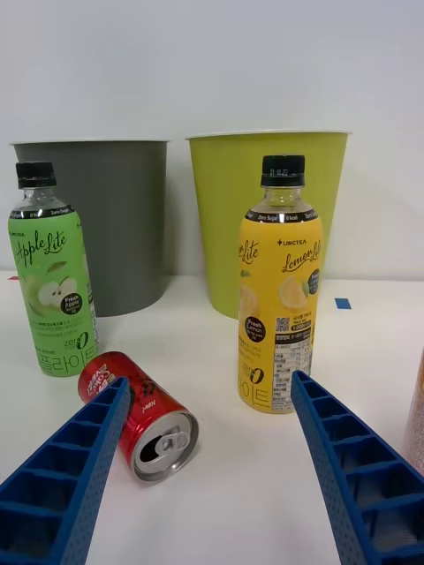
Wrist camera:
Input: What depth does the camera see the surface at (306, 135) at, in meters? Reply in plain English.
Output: The range from the camera to the surface at (306, 135) is 0.36 meters.
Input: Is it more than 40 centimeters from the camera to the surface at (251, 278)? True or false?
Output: false
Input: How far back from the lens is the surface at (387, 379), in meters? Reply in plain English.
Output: From where the picture was taken, the surface at (387, 379) is about 0.34 meters away.
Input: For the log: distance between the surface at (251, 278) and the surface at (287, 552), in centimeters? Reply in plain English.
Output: The surface at (251, 278) and the surface at (287, 552) sit about 17 centimeters from each other.
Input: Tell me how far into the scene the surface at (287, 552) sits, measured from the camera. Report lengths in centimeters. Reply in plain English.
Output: The surface at (287, 552) has a depth from the camera of 19 centimeters.
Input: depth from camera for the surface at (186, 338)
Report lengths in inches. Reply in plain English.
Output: Looking through the camera, the surface at (186, 338) is about 17 inches away.
